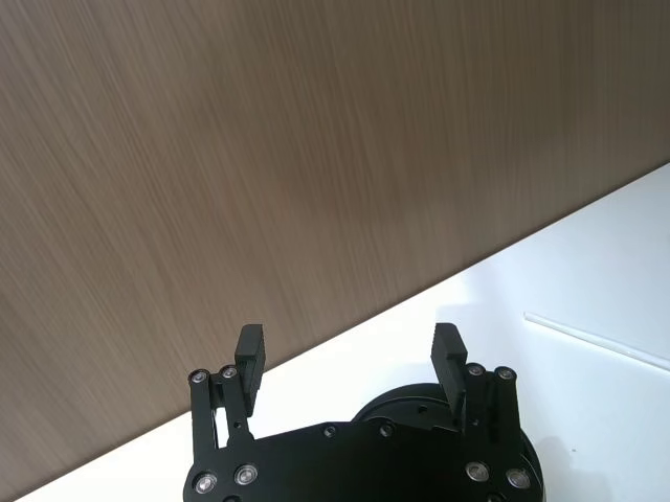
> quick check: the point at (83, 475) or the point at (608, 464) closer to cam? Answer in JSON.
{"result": "point at (608, 464)"}
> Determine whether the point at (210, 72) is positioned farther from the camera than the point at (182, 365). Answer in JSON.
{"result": false}
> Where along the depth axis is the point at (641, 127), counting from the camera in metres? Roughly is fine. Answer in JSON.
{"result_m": 0.55}
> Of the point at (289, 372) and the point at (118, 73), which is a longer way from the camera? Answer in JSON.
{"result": "point at (289, 372)"}
